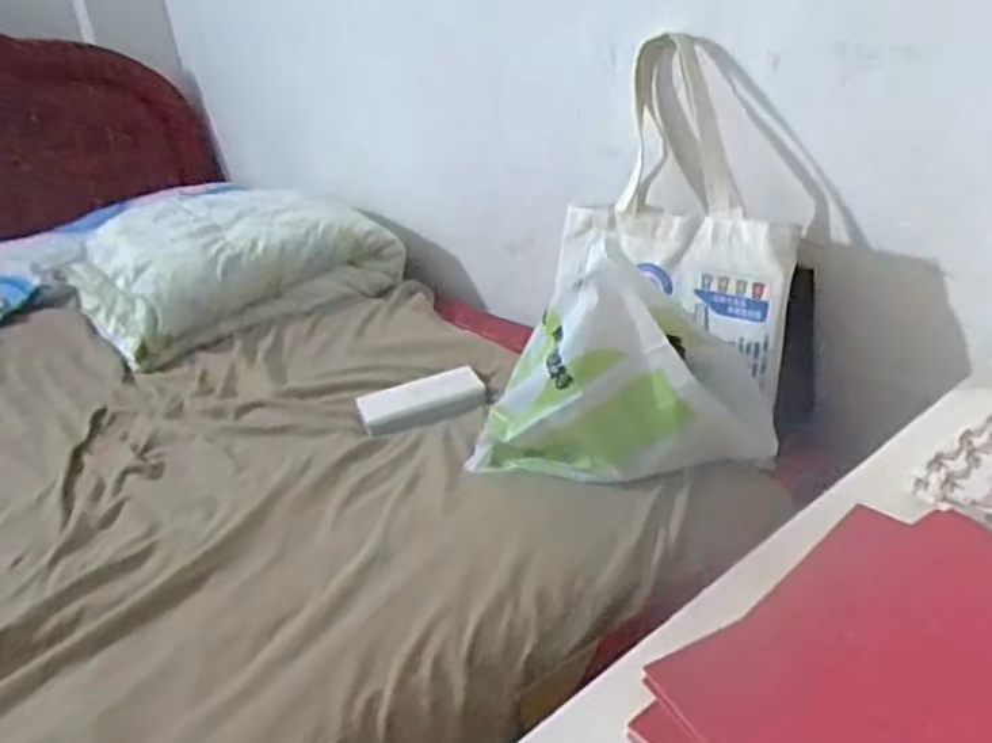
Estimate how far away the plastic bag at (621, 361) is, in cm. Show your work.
Opposite edges: (474, 447), (777, 447)
Actual size ≈ 32.5 cm
Size in the image = 777 - 474 = 303 px
Focal length ≈ 830 px
Depth = focal length · actual size / size in the image = 830 · 32.5 / 303 = 89.0 cm
